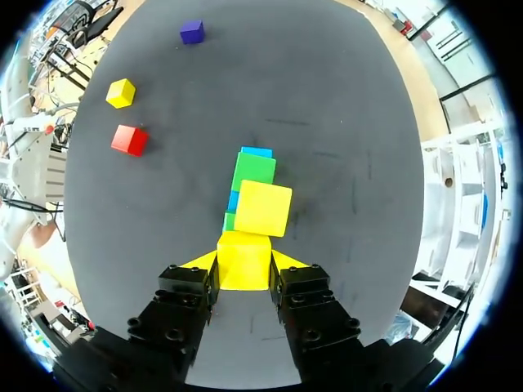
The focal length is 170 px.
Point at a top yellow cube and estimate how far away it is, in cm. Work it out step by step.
Pixel: (261, 208)
Edge pixels: (238, 204), (288, 213)
Apparent size = √((288 - 238)² + (213 - 204)²) = 51 px
True size ≈ 3.0 cm
Distance = focal length · true size / apparent size = 170 · 3.0 / 51 = 10.0 cm
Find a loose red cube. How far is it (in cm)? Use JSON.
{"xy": [129, 139], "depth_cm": 14.9}
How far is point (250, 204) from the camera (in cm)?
9.7
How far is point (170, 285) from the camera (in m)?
0.066
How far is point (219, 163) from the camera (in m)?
0.184
